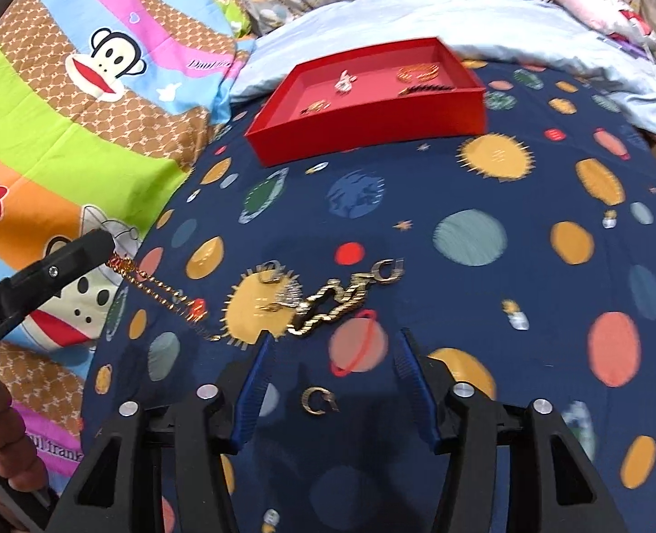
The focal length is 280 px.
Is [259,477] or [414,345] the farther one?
[259,477]

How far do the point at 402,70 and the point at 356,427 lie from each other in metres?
0.451

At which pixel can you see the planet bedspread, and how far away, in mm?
(470, 235), 175 mm

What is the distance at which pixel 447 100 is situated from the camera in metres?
0.197

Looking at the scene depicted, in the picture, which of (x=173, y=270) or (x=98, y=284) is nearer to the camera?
(x=173, y=270)

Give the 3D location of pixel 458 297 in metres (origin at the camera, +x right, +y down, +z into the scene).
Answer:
(0.079, 0.019, 0.157)

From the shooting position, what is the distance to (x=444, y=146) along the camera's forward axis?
227 mm

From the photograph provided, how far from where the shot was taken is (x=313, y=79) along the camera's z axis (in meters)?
0.398

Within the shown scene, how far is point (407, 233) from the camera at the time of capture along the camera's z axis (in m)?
0.194

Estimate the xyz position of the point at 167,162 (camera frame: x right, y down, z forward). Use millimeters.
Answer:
(-259, -166, 375)

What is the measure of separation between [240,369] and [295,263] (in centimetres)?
13.0

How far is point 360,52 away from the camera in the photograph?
0.349 m

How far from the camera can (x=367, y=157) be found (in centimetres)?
25.1

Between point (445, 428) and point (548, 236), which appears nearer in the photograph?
point (445, 428)

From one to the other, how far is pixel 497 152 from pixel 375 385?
0.217 m

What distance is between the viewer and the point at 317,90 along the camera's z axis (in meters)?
0.389

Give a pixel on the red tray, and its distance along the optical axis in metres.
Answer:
[370, 113], 0.225 metres

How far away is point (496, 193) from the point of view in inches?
7.21

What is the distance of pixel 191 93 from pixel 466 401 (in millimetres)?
617
